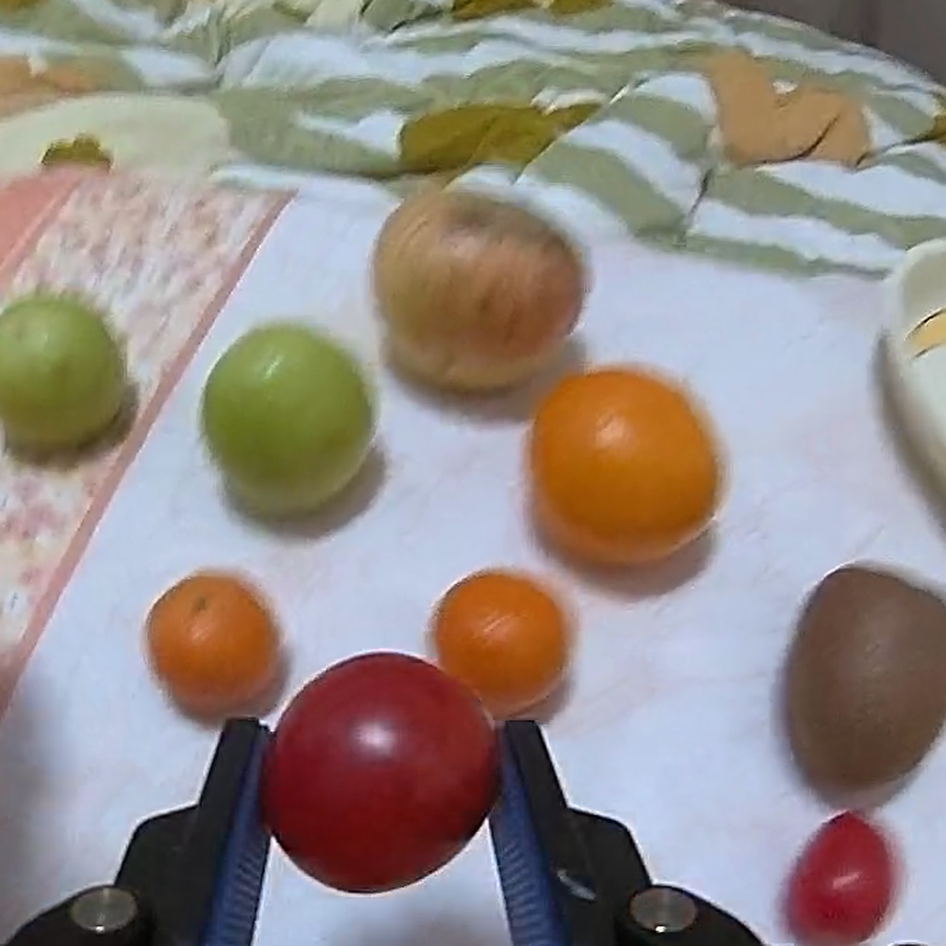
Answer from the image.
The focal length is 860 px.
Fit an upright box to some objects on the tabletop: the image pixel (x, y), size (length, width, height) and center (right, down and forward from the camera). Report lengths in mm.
1. green fruit: [287, 411]; [45, 39, 48]; [-53, -10, 248] mm

